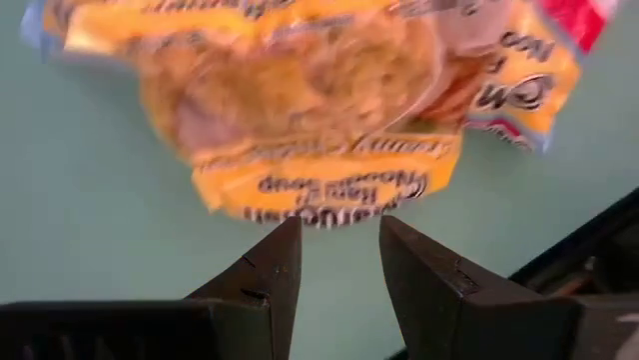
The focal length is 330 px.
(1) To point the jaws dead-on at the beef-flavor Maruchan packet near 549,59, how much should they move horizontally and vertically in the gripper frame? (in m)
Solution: Right: 0.083 meters / up: 0.056 meters.
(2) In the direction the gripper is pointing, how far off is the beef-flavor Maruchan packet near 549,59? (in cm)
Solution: About 4.3 centimeters.
